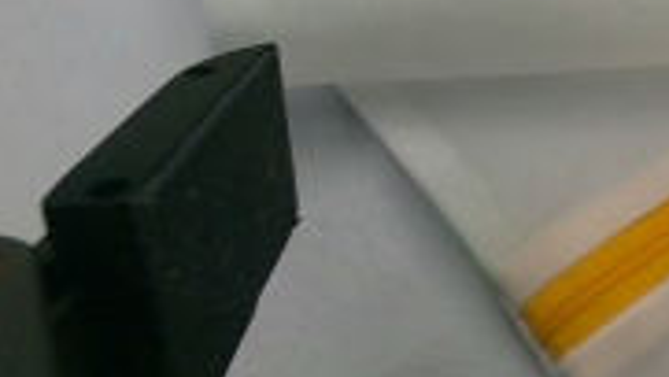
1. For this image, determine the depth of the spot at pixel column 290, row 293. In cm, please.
17 centimeters
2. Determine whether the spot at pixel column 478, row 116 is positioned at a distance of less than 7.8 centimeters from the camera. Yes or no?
no
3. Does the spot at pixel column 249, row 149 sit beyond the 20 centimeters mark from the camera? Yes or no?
no
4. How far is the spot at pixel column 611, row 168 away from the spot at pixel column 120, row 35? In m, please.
0.12 meters
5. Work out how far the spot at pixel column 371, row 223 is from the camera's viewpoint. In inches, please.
7 inches
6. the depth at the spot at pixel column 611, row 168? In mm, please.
161 millimeters
